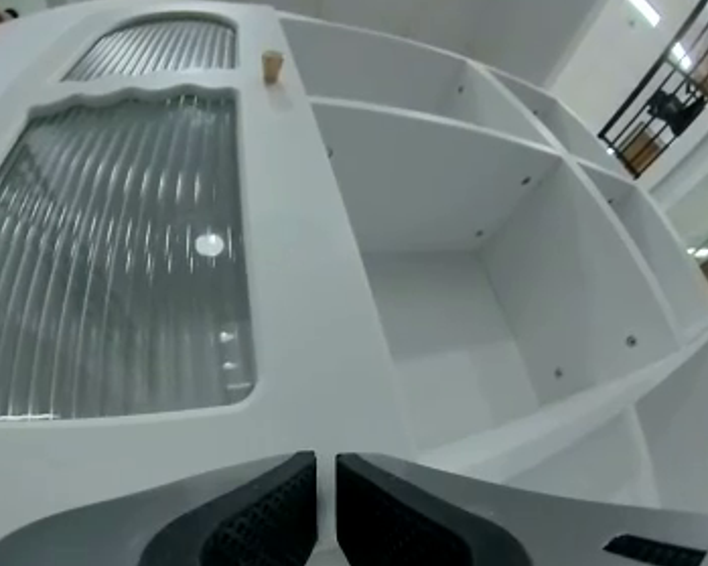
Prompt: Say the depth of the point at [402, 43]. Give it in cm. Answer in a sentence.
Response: Its depth is about 49.1 cm.

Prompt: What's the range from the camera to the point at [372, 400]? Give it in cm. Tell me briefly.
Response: Depth: 12.4 cm.

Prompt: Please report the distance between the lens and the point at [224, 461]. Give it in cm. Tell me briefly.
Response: 10.1 cm, roughly.

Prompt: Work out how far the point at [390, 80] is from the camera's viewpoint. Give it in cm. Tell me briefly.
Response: Roughly 54.6 cm.

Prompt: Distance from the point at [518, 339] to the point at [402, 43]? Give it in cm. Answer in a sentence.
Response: My estimate is 56.7 cm.

